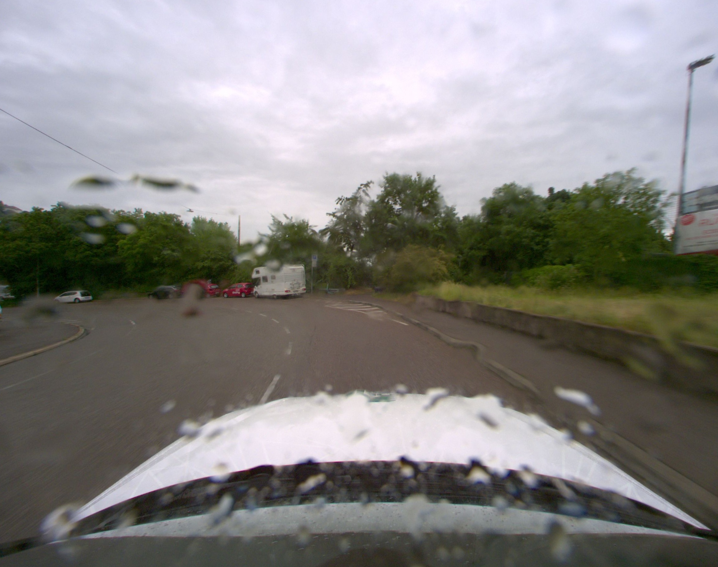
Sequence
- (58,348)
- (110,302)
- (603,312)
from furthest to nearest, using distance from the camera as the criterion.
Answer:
(110,302) → (58,348) → (603,312)

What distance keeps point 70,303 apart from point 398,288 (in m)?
40.2

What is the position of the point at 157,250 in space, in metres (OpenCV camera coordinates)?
(-25.25, -4.13, 37.84)

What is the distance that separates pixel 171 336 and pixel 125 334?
10.8 feet

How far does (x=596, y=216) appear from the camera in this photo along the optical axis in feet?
46.4

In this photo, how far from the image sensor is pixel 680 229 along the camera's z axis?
13.1 metres

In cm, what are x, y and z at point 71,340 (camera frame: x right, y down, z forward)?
(-1066, 208, 1127)

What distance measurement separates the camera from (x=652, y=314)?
14.9ft

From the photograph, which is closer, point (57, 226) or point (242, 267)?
point (242, 267)

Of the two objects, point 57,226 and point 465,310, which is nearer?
point 465,310

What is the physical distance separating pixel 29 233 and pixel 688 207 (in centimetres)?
6061

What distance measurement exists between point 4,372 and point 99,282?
1740 inches

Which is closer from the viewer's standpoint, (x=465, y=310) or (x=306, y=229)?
(x=465, y=310)

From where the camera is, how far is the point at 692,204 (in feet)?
41.4

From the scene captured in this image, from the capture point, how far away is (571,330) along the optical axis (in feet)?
18.3

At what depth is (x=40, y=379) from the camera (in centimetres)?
599

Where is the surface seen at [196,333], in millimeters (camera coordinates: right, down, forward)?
(-6116, 1872, 11340)

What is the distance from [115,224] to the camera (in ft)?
136

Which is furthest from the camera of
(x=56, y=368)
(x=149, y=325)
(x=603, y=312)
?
(x=149, y=325)

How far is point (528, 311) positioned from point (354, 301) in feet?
43.2

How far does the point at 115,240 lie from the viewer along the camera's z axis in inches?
1593

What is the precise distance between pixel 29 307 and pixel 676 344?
57179 mm

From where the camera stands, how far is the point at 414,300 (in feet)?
50.9
